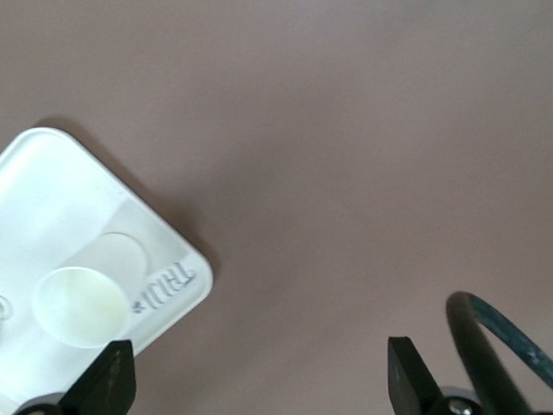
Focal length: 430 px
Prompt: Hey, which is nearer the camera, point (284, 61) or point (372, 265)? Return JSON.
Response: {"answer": "point (284, 61)"}

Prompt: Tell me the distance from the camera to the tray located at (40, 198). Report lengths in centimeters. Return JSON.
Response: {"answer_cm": 40.1}

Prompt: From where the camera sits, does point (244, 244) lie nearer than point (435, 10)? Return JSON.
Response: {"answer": false}

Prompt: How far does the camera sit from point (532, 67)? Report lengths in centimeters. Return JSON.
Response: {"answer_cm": 34.6}

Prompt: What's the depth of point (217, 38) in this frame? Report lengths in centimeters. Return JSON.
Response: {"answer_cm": 34.5}

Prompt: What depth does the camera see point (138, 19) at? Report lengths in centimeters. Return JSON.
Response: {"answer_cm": 34.1}

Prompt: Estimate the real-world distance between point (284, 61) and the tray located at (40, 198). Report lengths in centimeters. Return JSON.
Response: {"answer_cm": 25.5}

